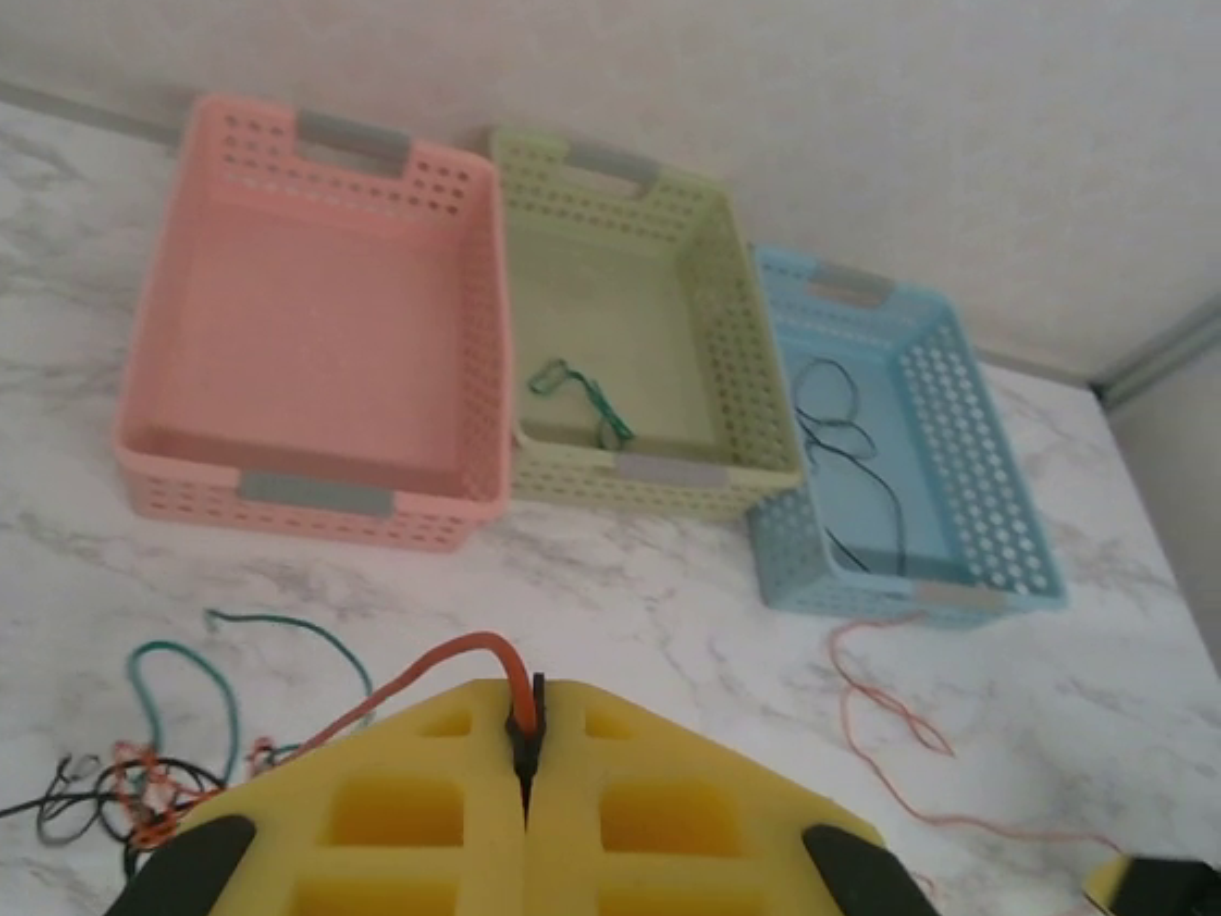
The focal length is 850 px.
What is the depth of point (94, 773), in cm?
41.4
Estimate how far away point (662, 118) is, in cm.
65.4
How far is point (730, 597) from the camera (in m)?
0.599
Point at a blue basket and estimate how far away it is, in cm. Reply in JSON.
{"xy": [876, 351], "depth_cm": 77.2}
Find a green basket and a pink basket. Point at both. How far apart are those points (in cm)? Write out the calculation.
Green basket: pixel (634, 286), depth: about 72.3 cm
Pink basket: pixel (318, 381), depth: about 56.9 cm
Gap across the image: about 25.2 cm
Depth gap = 72.3 - 56.9 = 15.4 cm
Distance = sqrt(gap across the image^2 + depth gap^2) = sqrt(25.2^2 + 15.4^2) = 29.5 cm
